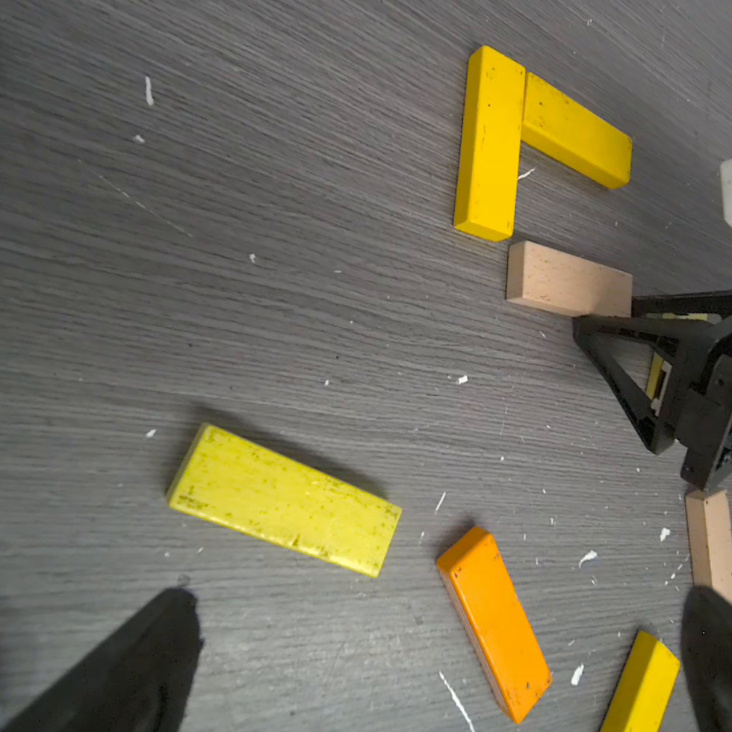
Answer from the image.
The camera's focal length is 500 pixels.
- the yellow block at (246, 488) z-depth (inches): 7.2
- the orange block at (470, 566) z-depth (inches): 9.2
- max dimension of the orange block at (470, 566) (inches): 3.5
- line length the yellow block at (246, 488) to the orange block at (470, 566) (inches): 4.4
